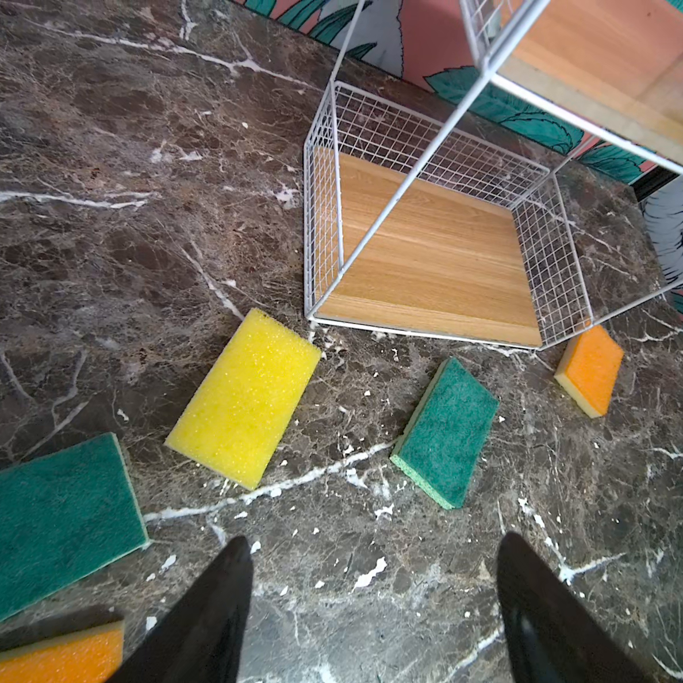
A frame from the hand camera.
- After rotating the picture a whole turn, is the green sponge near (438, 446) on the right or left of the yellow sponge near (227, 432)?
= right
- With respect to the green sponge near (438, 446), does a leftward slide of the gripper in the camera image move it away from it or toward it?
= away from it
